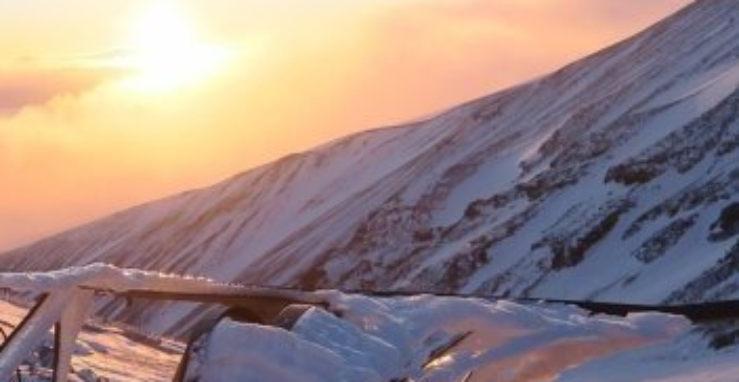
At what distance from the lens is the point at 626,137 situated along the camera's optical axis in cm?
7483

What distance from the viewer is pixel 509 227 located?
71.5 meters

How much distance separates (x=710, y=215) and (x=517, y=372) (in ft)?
166

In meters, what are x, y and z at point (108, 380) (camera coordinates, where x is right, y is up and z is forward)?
(-4.65, -3.38, 23.52)

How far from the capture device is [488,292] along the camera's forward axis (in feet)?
213

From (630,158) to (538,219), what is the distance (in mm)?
5654

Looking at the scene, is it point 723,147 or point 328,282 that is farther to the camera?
point 328,282

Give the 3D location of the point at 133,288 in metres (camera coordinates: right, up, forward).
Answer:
(-1.63, -0.67, 9.12)

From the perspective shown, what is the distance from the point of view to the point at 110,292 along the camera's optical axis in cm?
945

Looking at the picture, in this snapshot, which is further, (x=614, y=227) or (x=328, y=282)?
(x=328, y=282)

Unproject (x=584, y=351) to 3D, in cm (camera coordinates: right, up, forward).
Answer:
(134, -101, 854)

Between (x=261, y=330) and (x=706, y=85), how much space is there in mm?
72581

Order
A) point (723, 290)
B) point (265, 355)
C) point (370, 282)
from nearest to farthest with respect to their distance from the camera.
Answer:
1. point (265, 355)
2. point (723, 290)
3. point (370, 282)

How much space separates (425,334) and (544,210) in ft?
210

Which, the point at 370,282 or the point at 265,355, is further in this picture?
the point at 370,282

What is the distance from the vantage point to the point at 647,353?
46198 mm

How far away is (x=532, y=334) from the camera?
828cm

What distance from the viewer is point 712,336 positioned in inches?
1810

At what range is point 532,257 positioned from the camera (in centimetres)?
6511

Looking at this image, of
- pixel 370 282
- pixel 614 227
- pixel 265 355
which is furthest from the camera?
pixel 370 282

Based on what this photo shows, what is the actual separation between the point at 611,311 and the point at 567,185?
65.4 meters

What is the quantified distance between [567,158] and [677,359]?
33.6 meters

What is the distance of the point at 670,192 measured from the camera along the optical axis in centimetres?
6338
